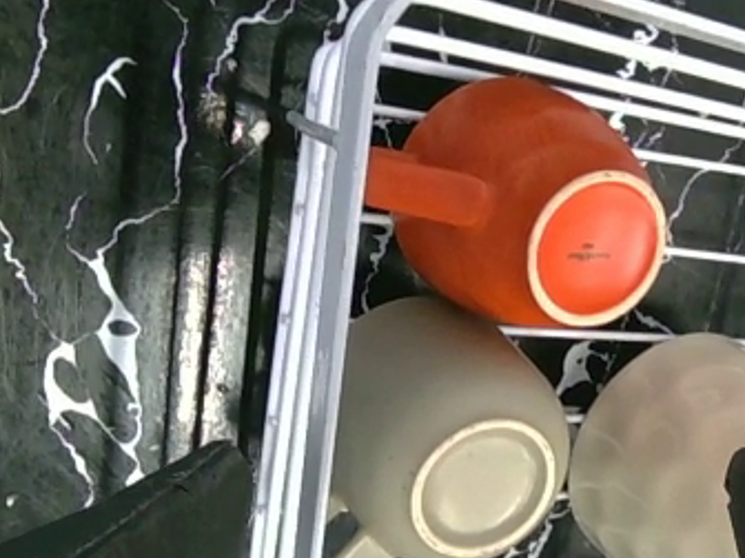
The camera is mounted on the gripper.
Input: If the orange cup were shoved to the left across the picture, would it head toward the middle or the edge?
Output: the middle
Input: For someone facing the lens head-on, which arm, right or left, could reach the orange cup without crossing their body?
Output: left
